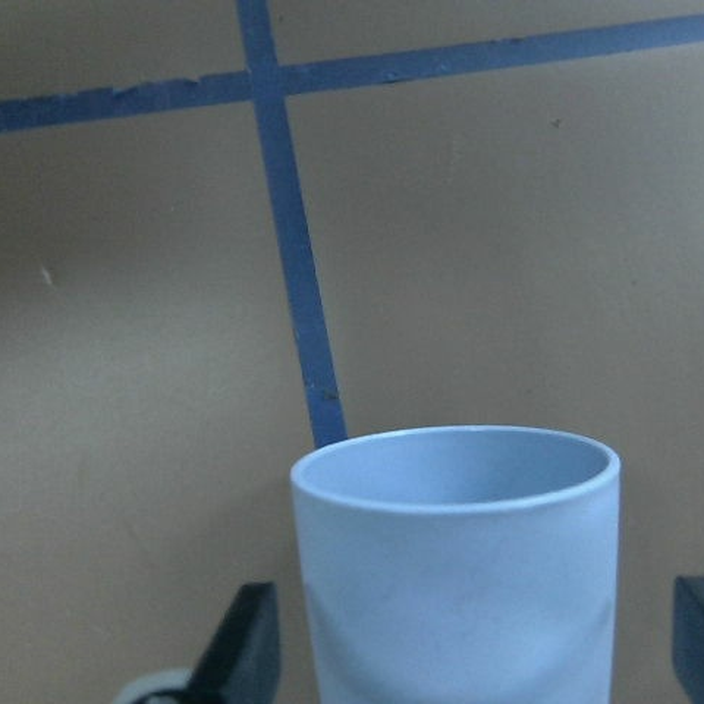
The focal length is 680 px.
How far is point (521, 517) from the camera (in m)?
0.14
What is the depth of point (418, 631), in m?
0.14
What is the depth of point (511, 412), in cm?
21.7
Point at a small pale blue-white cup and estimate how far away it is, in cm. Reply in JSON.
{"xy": [458, 546], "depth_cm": 13.6}
